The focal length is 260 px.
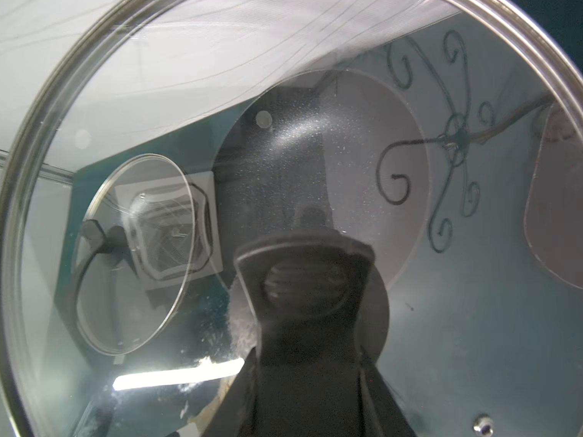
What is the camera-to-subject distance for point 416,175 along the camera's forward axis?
1.117 ft

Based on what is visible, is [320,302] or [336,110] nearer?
[320,302]

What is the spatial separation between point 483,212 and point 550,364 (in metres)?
0.152

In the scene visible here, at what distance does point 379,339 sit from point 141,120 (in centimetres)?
66.5

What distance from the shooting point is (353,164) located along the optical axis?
0.372 m

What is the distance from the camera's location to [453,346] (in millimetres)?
284

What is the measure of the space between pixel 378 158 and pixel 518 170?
0.159 m

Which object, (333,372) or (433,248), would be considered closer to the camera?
(333,372)

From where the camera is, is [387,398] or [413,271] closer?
[387,398]

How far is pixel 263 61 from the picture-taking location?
1.504 ft

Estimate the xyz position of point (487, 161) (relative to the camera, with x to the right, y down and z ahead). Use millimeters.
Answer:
(241, -65, 307)

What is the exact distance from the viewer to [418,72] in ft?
1.205

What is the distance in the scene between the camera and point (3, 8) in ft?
1.195

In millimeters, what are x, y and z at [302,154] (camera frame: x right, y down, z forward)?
(18, -93, 396)

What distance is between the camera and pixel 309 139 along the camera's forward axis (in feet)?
1.275

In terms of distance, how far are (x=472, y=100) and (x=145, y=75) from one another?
1.765ft

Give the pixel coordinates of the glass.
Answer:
(165,110)

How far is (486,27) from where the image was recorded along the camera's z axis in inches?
5.00
